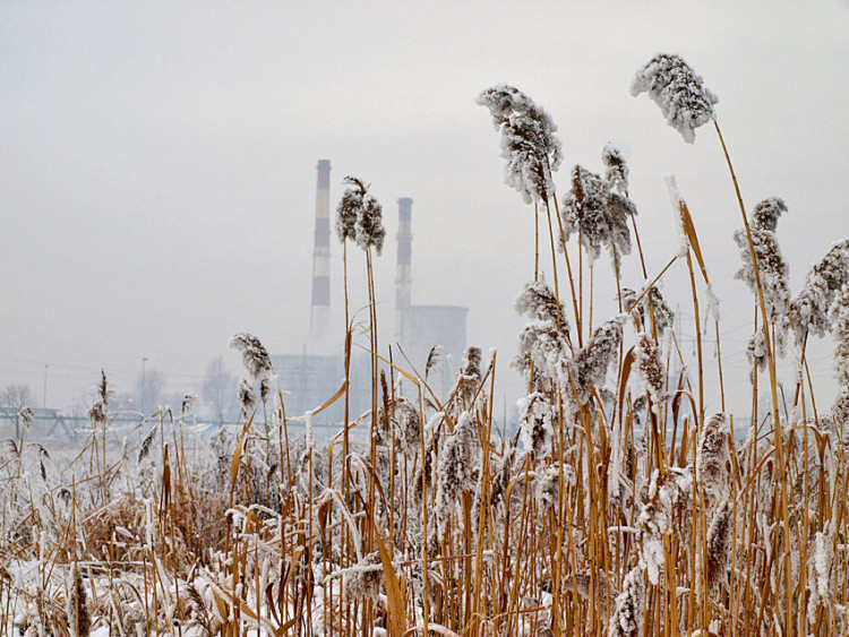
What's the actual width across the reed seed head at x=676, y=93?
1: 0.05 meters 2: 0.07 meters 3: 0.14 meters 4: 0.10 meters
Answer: 4
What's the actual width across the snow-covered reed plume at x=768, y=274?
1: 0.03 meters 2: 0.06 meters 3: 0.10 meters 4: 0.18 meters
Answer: 3
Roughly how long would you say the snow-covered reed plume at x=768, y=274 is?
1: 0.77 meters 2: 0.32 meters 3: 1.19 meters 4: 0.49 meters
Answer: 2
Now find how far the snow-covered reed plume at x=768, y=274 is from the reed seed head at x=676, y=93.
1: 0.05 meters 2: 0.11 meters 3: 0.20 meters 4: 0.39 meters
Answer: 4
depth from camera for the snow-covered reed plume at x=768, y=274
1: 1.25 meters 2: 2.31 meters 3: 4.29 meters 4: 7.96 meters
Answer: 2
